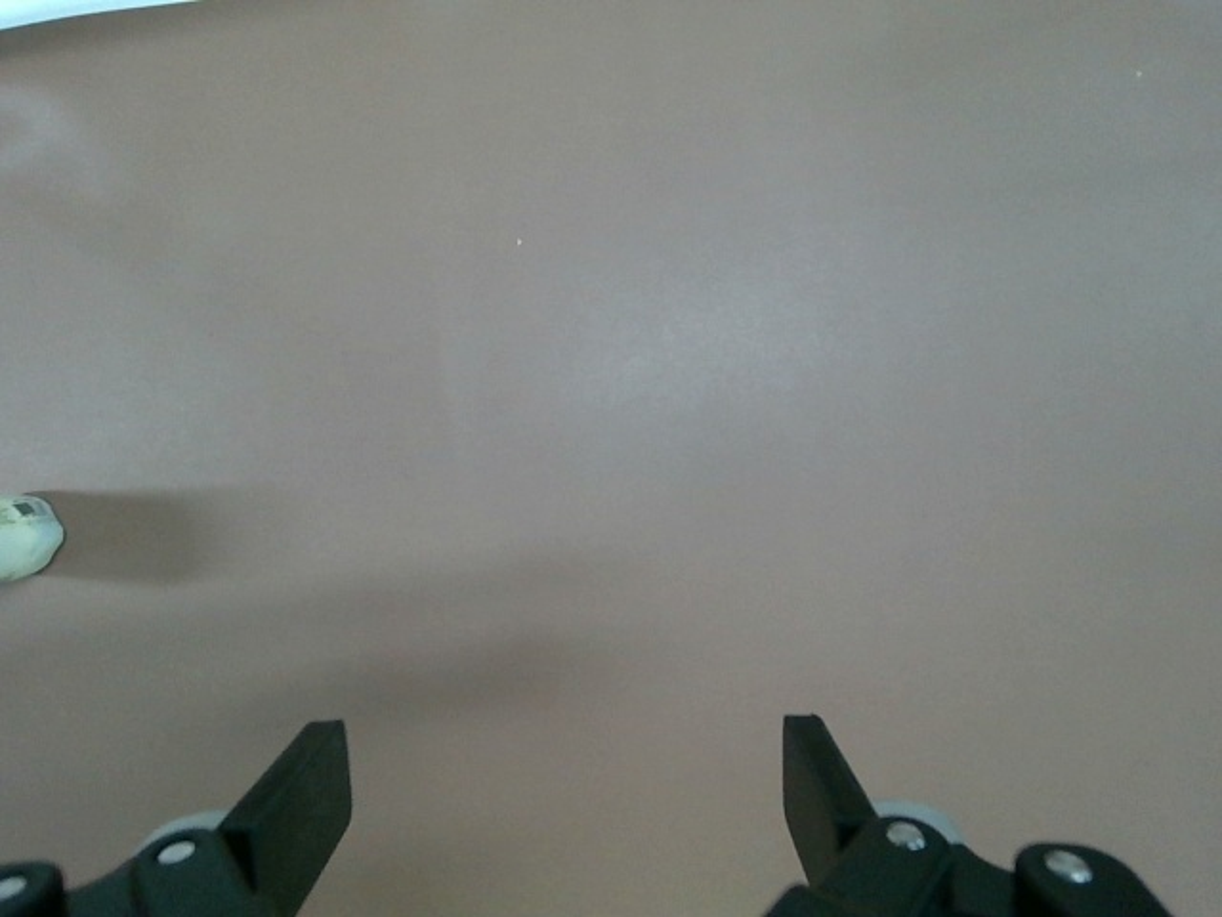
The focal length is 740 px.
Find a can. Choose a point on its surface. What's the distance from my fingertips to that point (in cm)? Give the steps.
Where the fingertips would meet: at (567, 730), depth ≈ 16.4 cm
Can: at (25, 539), depth ≈ 59.5 cm
Ahead = object depth - fingertip depth = 59.5 - 16.4 = 43.1 cm
Right of the fingertips ≈ -46.9 cm
Down from the fingertips ≈ 0.4 cm
Distance = √(ahead² + right² + down²) = √(43.1² + (-46.9)² + 0.4²) = 63.7 cm
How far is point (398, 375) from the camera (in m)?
0.646
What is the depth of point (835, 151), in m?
0.650
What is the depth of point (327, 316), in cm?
64.3
